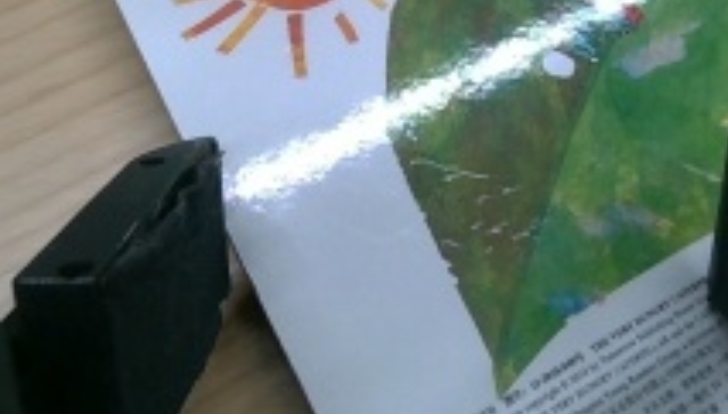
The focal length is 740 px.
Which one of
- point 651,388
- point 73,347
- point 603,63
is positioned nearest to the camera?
point 73,347

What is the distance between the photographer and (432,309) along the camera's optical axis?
3.73 inches

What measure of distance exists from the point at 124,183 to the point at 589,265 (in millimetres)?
59

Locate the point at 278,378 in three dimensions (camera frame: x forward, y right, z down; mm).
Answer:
(99, -11, 22)

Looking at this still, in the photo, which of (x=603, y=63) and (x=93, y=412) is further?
(x=603, y=63)

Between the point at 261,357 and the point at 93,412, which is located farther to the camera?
the point at 261,357

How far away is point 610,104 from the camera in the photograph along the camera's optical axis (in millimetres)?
111

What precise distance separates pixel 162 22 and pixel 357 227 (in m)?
0.046

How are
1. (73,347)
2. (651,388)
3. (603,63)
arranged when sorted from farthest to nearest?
1. (603,63)
2. (651,388)
3. (73,347)

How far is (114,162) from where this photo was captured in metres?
0.121

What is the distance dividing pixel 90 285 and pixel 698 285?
7.5cm

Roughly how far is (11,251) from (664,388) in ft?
0.307

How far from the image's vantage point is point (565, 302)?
0.315 feet

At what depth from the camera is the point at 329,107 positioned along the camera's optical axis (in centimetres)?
10.6

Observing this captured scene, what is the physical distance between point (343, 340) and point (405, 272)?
0.038ft

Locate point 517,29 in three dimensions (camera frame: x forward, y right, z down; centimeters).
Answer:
(11.8, 2.5, -2.9)

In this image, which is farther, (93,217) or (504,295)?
(504,295)

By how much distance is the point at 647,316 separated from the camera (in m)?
0.096

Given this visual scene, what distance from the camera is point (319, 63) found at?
4.35 inches

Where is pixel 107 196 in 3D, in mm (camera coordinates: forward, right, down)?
(78, -26, -1)

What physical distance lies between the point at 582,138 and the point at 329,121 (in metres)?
0.037

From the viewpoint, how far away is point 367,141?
0.339 ft

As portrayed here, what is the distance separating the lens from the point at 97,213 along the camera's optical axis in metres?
0.075
